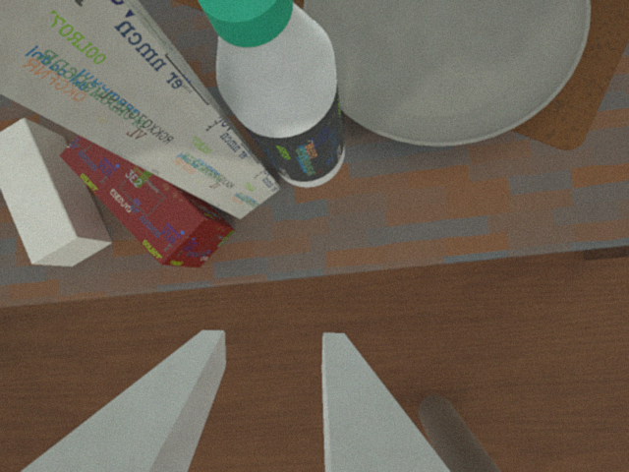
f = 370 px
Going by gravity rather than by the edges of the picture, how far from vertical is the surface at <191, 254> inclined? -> Around 0°.
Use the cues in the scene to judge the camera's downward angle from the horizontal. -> Around 80°.
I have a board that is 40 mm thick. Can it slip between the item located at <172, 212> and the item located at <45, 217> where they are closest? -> Nope.
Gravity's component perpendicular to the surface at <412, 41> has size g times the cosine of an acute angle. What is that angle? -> Around 0°.
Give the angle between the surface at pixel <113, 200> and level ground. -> Around 0°.
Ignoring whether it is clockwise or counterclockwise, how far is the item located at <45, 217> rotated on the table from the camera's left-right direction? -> Around 61°.
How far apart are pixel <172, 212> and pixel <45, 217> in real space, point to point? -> Around 102 mm.
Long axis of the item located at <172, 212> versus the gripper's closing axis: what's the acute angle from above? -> Around 43°.
